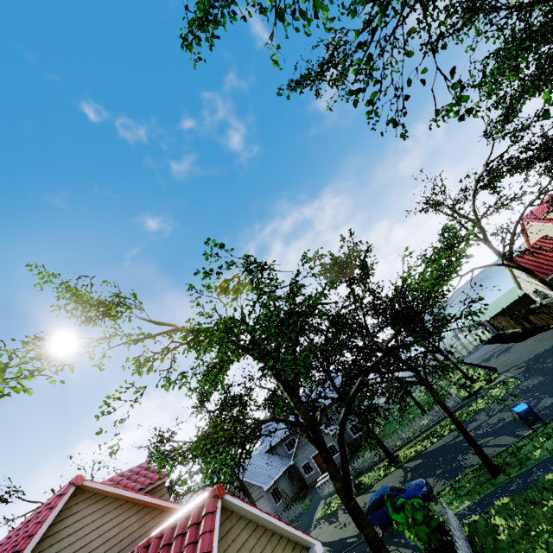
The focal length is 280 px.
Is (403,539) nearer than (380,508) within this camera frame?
Yes

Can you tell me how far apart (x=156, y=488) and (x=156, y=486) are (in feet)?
0.35

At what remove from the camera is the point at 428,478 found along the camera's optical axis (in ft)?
56.1

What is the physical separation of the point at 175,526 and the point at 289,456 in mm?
35423

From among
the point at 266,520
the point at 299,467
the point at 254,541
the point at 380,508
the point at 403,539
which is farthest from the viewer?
the point at 299,467

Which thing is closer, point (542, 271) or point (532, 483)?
point (532, 483)

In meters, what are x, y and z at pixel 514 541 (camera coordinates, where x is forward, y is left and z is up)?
(9.01, -7.76, -8.63)

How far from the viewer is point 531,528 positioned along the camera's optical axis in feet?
29.8

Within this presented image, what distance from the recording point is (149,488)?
12.0m

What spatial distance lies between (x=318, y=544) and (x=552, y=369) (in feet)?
65.3

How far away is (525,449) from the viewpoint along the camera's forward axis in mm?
13164

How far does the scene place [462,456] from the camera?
54.4ft

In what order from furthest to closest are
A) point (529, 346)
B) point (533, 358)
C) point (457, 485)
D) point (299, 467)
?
point (299, 467) → point (529, 346) → point (533, 358) → point (457, 485)

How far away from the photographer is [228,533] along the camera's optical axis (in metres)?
7.50

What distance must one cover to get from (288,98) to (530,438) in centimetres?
2935

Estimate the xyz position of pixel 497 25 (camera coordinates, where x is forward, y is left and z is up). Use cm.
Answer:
(1664, -1329, 1511)

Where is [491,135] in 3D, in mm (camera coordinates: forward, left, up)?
(22859, -17752, 11680)

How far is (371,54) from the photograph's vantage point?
3.42 m

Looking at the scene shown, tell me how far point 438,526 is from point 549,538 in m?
3.50

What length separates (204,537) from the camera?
22.3 ft

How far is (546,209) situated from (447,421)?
83.0ft

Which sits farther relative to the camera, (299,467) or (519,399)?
(299,467)

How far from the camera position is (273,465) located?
117 ft
